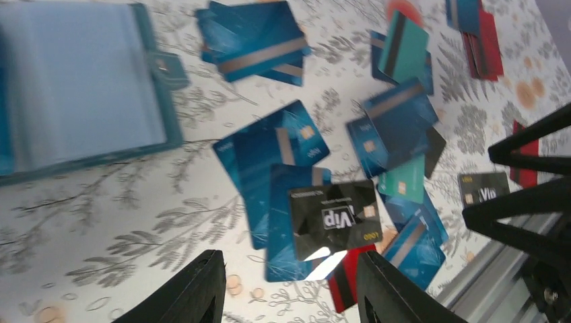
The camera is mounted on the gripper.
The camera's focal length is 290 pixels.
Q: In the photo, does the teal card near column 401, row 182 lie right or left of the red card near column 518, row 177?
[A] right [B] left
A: B
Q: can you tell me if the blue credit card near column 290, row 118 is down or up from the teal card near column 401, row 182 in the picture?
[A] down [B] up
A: B
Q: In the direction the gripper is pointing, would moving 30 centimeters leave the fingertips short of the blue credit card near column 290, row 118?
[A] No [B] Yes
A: A
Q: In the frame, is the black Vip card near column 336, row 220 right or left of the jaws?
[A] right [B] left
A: A
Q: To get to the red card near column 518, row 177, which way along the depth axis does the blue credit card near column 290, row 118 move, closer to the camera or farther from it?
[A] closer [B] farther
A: B
